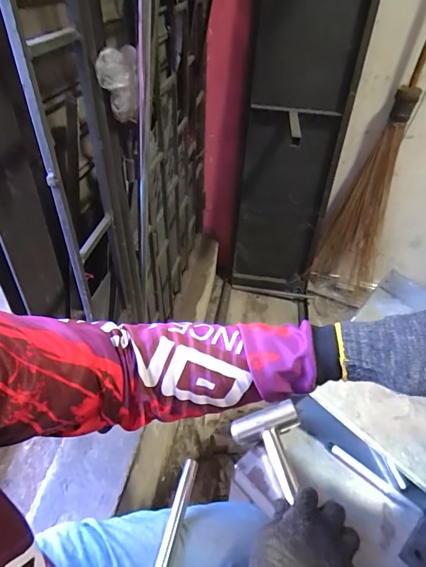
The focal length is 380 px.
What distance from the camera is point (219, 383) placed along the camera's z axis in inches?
13.70

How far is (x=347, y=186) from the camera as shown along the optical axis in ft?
4.270

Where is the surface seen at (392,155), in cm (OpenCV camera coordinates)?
(55.2, -39.4, 116.5)

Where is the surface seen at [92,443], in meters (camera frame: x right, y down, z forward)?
(-0.222, 0.295, 0.695)

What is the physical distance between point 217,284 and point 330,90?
802 mm

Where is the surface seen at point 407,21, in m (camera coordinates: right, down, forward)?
(0.542, -0.732, 1.055)

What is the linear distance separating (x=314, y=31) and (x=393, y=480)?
1121 mm

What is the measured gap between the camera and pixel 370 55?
42.39 inches

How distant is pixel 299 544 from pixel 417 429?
0.835 feet

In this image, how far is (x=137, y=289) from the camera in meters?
0.761

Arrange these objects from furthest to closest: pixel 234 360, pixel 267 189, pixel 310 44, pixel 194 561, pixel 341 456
pixel 267 189
pixel 310 44
pixel 341 456
pixel 194 561
pixel 234 360

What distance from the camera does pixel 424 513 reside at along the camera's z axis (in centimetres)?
48.6

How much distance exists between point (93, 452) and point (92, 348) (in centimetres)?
44.7

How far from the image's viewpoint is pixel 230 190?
1393 mm

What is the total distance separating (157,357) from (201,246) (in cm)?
116.0

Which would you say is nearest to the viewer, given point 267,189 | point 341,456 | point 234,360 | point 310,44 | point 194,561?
point 234,360

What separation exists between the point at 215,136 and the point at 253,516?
3.697 feet

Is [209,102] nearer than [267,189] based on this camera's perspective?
Yes

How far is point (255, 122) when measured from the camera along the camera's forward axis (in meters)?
1.137

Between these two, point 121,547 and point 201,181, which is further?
point 201,181

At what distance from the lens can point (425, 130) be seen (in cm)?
118.9

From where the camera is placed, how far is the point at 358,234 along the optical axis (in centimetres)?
134.0

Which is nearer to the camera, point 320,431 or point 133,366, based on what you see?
point 133,366
